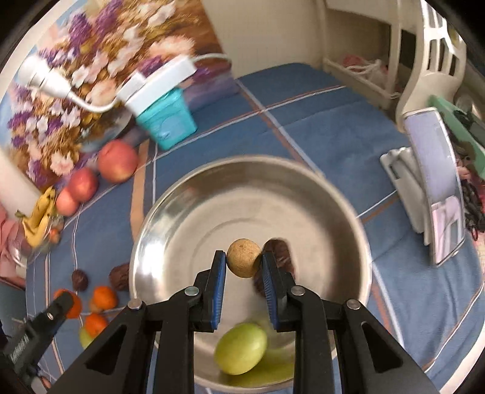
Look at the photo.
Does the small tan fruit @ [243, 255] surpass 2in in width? nope
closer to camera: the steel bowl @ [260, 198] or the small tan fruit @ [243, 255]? The closer one is the small tan fruit.
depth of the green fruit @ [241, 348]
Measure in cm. Around 11.4cm.
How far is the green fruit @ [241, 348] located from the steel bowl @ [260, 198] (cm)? I get 14.8cm.
